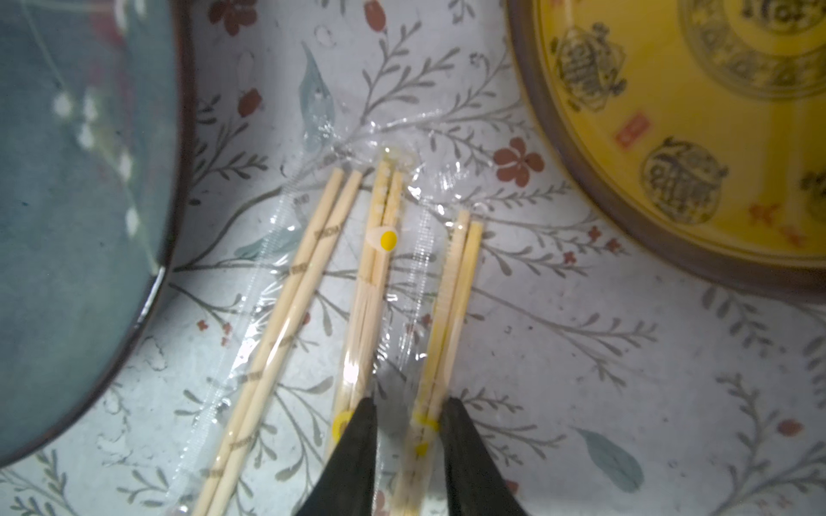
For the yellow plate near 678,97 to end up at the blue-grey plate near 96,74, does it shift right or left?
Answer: left
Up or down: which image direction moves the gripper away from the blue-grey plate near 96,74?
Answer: down
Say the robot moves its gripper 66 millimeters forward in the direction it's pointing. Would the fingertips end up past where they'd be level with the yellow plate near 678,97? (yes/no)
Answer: Yes.
